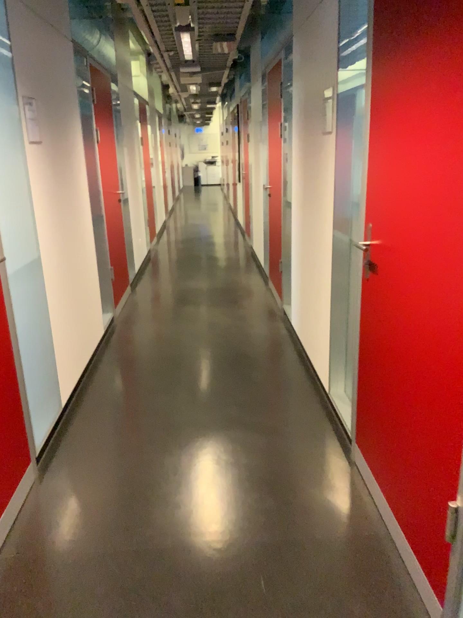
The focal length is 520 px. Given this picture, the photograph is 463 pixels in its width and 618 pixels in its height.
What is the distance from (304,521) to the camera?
206 centimetres

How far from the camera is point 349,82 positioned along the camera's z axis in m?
2.25

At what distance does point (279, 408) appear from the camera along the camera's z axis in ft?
9.74

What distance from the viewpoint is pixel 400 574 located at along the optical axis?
5.81 feet

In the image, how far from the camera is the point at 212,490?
2266 mm

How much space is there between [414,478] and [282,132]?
3.11 m

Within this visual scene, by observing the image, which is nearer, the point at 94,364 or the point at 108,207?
the point at 94,364

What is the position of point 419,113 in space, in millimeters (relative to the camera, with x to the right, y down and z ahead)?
(555, -554, 1516)

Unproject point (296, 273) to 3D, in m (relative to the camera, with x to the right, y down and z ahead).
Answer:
(0.43, -0.19, 3.33)

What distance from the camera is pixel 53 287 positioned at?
2.78 m

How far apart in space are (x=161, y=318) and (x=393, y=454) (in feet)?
9.72

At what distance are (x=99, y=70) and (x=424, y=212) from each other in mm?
3537

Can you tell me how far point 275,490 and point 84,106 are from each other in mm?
3114

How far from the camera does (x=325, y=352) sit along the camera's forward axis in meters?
3.04

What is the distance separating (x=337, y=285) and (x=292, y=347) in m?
1.18

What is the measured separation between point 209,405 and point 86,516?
1.05 m

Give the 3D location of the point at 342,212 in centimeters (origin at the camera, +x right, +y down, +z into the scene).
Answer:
(56, -45, 258)

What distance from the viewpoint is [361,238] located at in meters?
2.18

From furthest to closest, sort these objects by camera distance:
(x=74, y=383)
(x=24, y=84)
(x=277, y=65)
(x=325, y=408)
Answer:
(x=277, y=65) > (x=74, y=383) > (x=325, y=408) > (x=24, y=84)

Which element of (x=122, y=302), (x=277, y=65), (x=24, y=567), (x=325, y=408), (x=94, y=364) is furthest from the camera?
(x=122, y=302)

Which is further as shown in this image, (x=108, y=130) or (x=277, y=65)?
(x=108, y=130)

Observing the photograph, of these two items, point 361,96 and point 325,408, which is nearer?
point 361,96

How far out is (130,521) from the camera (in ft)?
6.83
